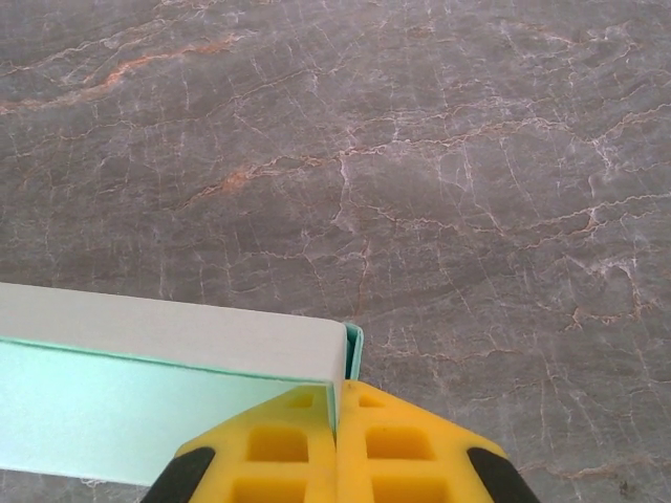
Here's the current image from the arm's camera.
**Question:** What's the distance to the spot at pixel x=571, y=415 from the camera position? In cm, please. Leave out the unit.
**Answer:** 19

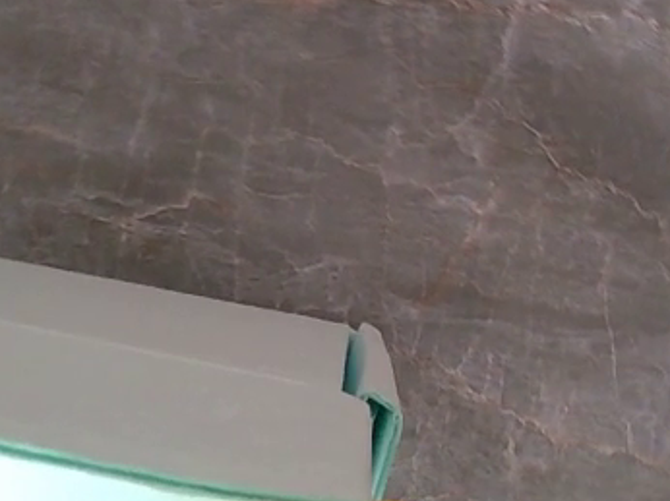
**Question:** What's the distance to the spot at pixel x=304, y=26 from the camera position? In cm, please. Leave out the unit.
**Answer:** 23

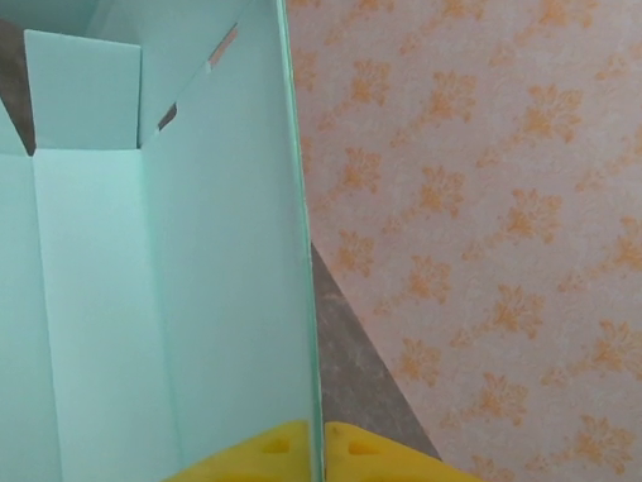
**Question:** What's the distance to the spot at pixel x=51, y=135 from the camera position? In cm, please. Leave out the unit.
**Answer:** 19

